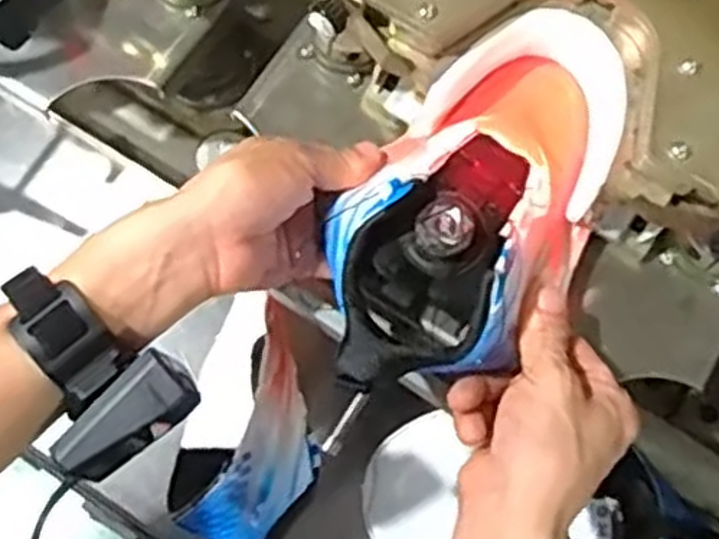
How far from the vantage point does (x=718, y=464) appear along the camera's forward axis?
2.263ft

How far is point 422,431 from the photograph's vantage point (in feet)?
2.164

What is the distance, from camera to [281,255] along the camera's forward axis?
1.596 ft

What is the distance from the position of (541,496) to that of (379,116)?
0.833 ft

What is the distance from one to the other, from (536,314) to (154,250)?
197 mm

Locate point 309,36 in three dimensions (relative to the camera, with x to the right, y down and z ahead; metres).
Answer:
(-0.033, -0.148, 0.574)

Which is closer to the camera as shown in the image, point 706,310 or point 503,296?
point 503,296

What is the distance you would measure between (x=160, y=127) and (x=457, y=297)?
0.375 metres

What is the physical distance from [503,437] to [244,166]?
184mm

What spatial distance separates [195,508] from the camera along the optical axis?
0.565 metres

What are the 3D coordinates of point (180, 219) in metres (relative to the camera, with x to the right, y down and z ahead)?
(-0.088, -0.024, 0.442)

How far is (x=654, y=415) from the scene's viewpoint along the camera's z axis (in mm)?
680

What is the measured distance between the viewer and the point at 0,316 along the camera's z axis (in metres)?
0.426

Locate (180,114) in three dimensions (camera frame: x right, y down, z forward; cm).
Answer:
(-14.8, -12.8, 74.2)

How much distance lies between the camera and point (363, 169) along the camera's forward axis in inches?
19.65

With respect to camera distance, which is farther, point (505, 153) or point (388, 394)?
point (388, 394)

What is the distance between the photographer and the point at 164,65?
1.998 ft

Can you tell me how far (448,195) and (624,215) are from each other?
116 mm

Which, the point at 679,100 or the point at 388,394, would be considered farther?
the point at 388,394

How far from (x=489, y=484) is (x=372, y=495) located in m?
0.228

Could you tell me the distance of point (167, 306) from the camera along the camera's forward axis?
44.9cm

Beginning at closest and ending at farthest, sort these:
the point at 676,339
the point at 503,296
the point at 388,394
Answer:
1. the point at 503,296
2. the point at 676,339
3. the point at 388,394

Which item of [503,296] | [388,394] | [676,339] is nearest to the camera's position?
[503,296]
